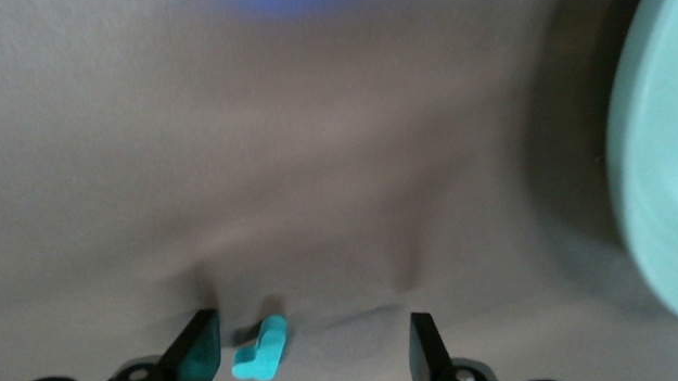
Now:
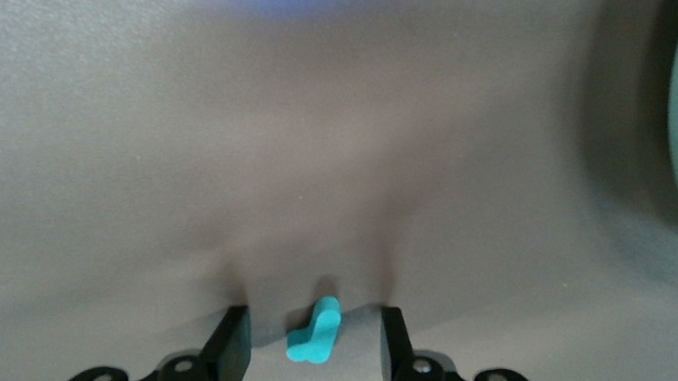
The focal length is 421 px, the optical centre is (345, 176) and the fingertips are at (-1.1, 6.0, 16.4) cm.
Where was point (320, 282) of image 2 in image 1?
[266, 302]
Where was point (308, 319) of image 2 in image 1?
[254, 337]
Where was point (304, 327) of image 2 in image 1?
[250, 345]
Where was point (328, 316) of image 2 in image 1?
[273, 335]
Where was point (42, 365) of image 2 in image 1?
out of view
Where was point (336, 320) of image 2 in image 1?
[282, 339]
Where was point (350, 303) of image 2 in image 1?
[297, 321]
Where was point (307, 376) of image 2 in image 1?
out of view
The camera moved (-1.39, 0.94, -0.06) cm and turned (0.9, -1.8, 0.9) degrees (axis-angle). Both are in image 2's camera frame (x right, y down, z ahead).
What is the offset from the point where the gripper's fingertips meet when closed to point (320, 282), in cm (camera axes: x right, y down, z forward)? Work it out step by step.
Same point in image 1: (266, 302)
Lens distortion: small
Corrected for the turn = (266, 302) rotated by (-0.9, 1.8, -0.9) degrees = (281, 310)
Parallax in x = 281 - 320 = -39 px
Pixels from centre = 281 - 345 = -64 px
Depth = (focal length × move right - pixels from centre × move ahead) / parallax = (421 × (-1.39) - (-64) × (-0.06)) / (-39) = (-585.19 - 3.84) / (-39) = -589.03 / (-39) = 15.1 cm
Right of the camera = (x - centre x) × depth / focal length = (320 - 345) × 15.1 / 421 = -0.9 cm
Down from the camera = (y - centre y) × depth / focal length = (282 - 176) × 15.1 / 421 = 3.8 cm
From the fingertips = (right, down, depth) - fingertips = (-0.9, 3.8, 15.1) - (-1.1, 6.0, 16.4) = (0.2, -2.2, -1.3) cm
Between the fingers? no
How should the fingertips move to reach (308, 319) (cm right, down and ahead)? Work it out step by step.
Same point in image 1: (254, 337)
Lens distortion: small
Corrected for the turn = (254, 337) rotated by (-0.9, 1.8, -0.9) degrees = (270, 345)
Parallax in x = 270 - 308 = -38 px
Pixels from centre = 270 - 345 = -75 px
Depth = (focal length × move right - pixels from centre × move ahead) / parallax = (421 × (-1.39) - (-75) × (-0.06)) / (-38) = (-585.19 - 4.5) / (-38) = -589.69 / (-38) = 15.5 cm
Right of the camera = (x - centre x) × depth / focal length = (308 - 345) × 15.5 / 421 = -1.4 cm
Down from the camera = (y - centre y) × depth / focal length = (319 - 176) × 15.5 / 421 = 5.3 cm
From the fingertips = (right, down, depth) - fingertips = (-1.4, 5.3, 15.5) - (-1.1, 6.0, 16.4) = (-0.3, -0.7, -0.9) cm
Between the fingers? yes
